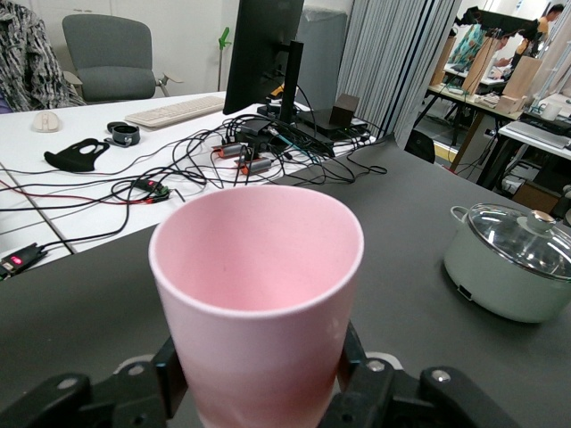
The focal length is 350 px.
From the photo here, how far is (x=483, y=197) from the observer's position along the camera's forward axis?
1.141 m

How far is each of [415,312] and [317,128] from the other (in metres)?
0.798

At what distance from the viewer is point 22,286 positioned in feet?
1.780

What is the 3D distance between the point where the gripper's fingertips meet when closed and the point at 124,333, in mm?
433

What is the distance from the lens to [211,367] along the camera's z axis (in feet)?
0.333

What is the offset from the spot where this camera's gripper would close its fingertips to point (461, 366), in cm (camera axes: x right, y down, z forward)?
(30.2, 18.8, 41.3)

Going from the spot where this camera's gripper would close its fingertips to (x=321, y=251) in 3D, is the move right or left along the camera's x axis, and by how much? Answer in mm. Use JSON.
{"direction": "right", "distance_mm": 24}

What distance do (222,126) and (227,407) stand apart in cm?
118.2

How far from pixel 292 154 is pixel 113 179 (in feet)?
1.735

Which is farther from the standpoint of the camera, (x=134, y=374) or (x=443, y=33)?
(x=443, y=33)

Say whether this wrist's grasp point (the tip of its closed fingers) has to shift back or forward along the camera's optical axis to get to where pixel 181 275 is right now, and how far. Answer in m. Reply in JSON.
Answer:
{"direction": "back", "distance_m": 0.041}

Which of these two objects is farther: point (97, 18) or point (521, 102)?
point (521, 102)

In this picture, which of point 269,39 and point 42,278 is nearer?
point 42,278

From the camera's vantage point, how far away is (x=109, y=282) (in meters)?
0.582

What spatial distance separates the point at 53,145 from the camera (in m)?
0.913

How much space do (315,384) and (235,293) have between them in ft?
0.187

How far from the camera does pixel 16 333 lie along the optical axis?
48.0 centimetres

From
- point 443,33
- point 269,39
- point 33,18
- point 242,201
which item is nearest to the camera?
point 242,201

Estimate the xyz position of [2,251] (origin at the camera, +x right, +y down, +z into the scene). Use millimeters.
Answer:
(-500, 58, 599)

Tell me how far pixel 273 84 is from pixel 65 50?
1.460m

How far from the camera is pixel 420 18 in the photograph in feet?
3.895

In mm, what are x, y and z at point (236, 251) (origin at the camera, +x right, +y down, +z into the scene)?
(-22, 14, 146)

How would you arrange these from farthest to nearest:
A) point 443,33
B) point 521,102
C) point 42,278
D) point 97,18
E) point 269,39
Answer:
point 521,102 > point 443,33 > point 97,18 > point 269,39 > point 42,278

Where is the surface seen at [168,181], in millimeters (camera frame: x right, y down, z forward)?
(-304, -92, 874)

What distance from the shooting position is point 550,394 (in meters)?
0.565

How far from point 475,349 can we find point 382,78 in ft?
7.263

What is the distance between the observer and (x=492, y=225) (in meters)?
0.699
